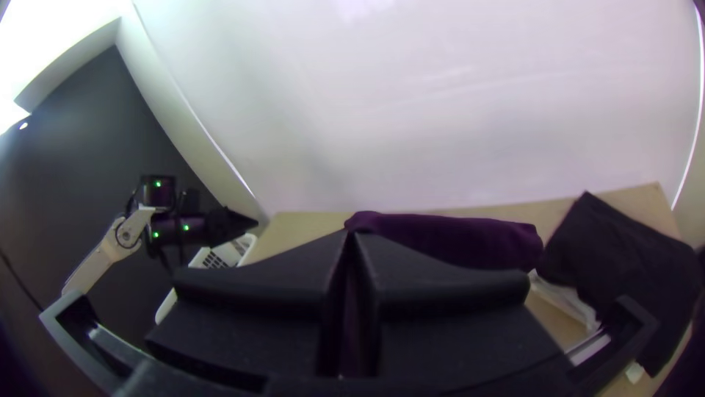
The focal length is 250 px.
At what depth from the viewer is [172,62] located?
820 millimetres

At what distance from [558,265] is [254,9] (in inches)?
33.69

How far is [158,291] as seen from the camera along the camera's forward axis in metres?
1.12

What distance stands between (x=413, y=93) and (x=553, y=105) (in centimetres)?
33.6

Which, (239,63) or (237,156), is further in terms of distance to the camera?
(237,156)

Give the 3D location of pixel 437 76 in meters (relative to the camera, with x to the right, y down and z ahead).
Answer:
(0.185, -0.203, 0.507)

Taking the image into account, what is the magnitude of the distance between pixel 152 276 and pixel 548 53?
205.6 cm

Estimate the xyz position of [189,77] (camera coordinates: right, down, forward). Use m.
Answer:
(-0.679, -0.379, 0.842)

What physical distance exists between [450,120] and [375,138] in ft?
0.70

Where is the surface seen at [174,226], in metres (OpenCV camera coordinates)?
(-0.301, 0.098, 0.339)

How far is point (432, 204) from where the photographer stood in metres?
0.76

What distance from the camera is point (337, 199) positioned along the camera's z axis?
37.09 inches

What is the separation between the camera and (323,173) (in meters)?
0.88

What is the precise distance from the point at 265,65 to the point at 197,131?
2.236 ft

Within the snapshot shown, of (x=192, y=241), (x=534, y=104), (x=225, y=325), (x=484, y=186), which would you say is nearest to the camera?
(x=225, y=325)

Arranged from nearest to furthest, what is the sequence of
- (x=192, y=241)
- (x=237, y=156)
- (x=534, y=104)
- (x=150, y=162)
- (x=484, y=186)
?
(x=192, y=241) < (x=534, y=104) < (x=484, y=186) < (x=237, y=156) < (x=150, y=162)

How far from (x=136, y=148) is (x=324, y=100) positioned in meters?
1.30

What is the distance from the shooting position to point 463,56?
45.3cm

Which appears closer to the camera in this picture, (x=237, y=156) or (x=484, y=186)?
(x=484, y=186)

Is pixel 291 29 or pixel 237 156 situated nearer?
pixel 291 29

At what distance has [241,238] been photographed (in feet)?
2.94

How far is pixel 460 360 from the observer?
28 mm

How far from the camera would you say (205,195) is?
1.50 meters
